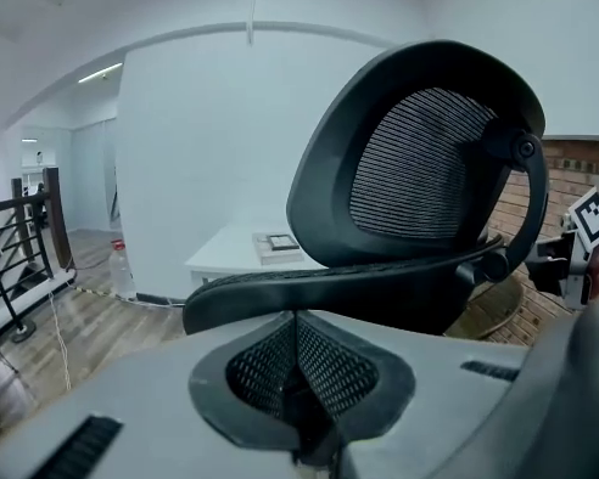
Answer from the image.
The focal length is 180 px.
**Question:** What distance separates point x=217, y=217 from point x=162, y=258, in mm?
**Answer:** ~606mm

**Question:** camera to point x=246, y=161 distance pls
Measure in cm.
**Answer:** ~108.4cm

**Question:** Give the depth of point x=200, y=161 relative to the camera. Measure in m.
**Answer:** ~1.049m

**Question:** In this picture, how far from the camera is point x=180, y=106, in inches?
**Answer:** ~35.5in

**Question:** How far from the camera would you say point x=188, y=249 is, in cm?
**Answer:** ~124.7cm

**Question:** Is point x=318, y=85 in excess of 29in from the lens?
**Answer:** yes

